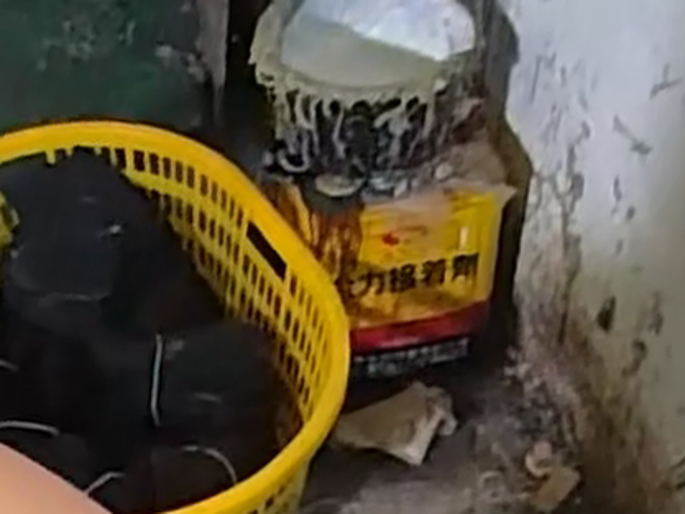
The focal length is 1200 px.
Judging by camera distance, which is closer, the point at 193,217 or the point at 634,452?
the point at 634,452

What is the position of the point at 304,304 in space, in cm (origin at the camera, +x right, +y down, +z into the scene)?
(-4.4, 5.6, 140.8)

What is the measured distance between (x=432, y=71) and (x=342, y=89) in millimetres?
95

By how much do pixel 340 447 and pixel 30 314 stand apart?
17.01 inches

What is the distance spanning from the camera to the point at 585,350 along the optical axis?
145.6cm

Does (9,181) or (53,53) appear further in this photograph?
(53,53)

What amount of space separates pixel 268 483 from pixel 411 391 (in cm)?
37.7

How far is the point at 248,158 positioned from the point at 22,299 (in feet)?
1.170

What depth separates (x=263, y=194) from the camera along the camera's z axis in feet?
4.699

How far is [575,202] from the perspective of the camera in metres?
1.337

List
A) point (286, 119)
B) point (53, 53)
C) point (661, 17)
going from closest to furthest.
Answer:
point (661, 17)
point (286, 119)
point (53, 53)

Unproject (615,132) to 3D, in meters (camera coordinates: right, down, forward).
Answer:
(0.274, -0.126, 1.223)

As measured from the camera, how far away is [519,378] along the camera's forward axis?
5.312 ft

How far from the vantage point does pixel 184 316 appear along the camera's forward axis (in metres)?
1.521

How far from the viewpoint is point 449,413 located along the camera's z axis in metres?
1.541

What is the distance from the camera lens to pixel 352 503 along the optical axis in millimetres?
1495

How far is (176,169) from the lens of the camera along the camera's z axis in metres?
1.536

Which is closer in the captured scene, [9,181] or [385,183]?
[385,183]

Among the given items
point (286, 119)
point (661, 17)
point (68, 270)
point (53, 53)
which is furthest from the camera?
point (53, 53)

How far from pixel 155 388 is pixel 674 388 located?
59.6 cm

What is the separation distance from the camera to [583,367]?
1481 mm

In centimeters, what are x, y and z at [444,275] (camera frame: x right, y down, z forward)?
(12.2, 2.2, 144.7)

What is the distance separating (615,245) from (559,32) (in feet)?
0.767
